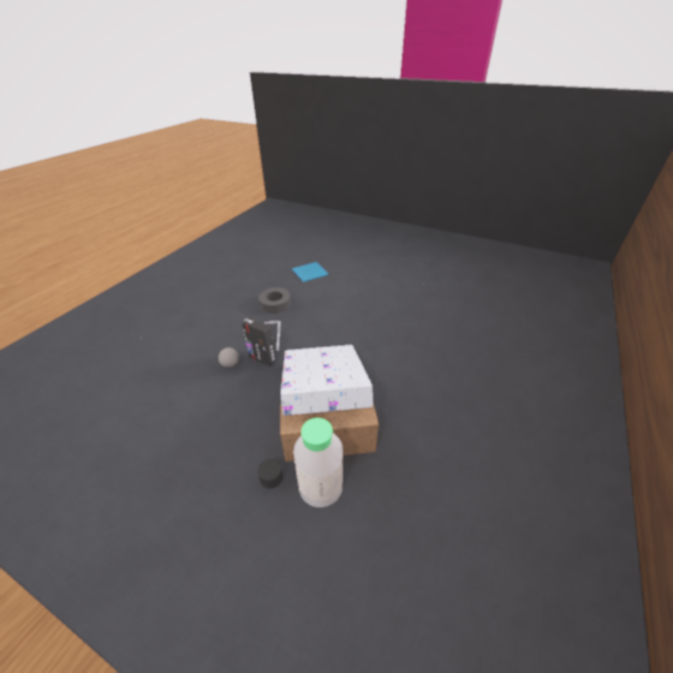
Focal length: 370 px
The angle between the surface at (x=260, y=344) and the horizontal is 90°.
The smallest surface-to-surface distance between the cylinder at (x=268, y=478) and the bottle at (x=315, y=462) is 2 cm.
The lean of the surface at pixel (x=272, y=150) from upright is 0°.
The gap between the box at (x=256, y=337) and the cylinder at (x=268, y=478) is 17 cm.
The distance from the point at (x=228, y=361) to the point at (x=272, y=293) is 19 cm.
